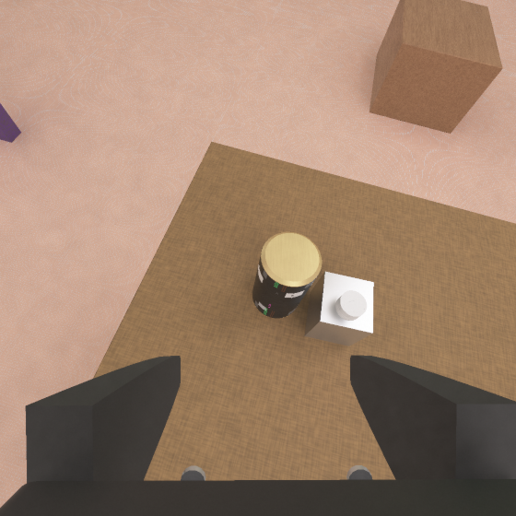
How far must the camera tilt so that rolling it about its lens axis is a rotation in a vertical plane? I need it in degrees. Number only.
62
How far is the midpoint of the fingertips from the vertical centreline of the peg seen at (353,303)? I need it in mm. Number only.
149
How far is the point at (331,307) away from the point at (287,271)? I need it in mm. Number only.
79
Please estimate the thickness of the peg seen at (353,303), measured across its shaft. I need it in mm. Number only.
31
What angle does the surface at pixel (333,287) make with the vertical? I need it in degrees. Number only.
90
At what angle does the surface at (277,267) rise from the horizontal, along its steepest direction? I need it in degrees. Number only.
0
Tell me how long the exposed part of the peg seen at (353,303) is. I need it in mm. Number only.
17
